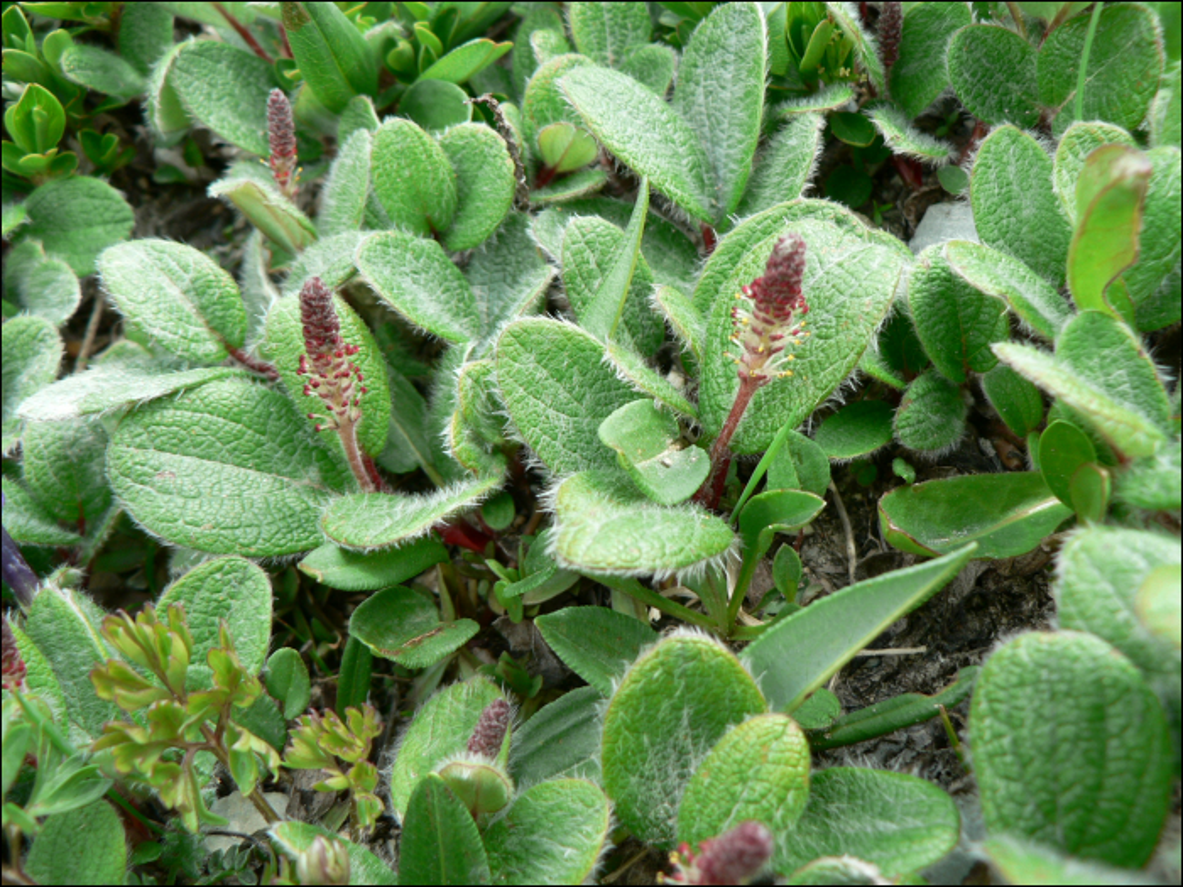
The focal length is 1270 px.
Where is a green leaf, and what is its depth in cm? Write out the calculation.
Pixel: (225, 472)
Edge pixels: (109, 448), (345, 487)
Apparent size = sqrt((345 - 109)^2 + (487 - 448)^2) = 239 px
Actual size ≈ 2.8 cm
Distance = focal length * actual size / apparent size = 1270 * 2.8 / 239 = 14.9 cm
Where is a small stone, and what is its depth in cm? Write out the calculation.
Pixel: (242, 816)
Edge pixels: (207, 837), (283, 793)
Apparent size = sqrt((283 - 207)^2 + (837 - 793)^2) = 88 px
Actual size ≈ 1.0 cm
Distance = focal length * actual size / apparent size = 1270 * 1.0 / 88 = 14.4 cm
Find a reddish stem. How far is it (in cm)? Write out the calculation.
Pixel: (724, 441)
Edge pixels: (703, 504), (751, 377)
Apparent size = sqrt((751 - 703)^2 + (504 - 377)^2) = 136 px
Actual size ≈ 1.5 cm
Distance = focal length * actual size / apparent size = 1270 * 1.5 / 136 = 14.0 cm
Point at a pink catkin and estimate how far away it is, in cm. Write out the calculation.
Pixel: (771, 313)
Edge pixels: (752, 377), (793, 235)
Apparent size = sqrt((793 - 752)^2 + (377 - 235)^2) = 148 px
Actual size ≈ 1.5 cm
Distance = focal length * actual size / apparent size = 1270 * 1.5 / 148 = 12.9 cm
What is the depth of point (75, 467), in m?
0.16
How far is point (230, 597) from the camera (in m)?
0.14
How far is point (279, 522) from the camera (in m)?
0.15
